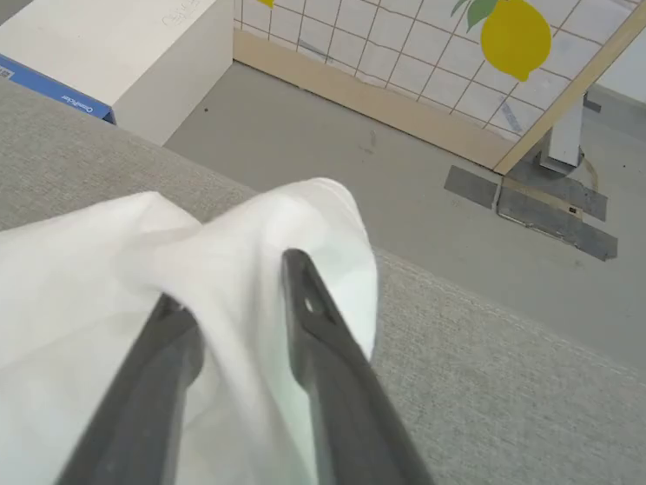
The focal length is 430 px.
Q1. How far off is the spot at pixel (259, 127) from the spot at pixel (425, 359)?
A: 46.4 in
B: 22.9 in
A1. B

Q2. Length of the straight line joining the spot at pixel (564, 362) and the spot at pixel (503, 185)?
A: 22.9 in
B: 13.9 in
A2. A

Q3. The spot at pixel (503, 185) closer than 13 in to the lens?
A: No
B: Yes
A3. A

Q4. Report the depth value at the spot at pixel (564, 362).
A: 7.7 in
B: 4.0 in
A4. A

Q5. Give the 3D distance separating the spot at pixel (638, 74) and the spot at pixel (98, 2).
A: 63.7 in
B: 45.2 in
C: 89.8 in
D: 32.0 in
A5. D

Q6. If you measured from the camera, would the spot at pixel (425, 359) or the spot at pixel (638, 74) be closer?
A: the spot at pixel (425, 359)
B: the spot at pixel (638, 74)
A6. A

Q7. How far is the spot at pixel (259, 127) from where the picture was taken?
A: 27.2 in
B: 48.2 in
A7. A

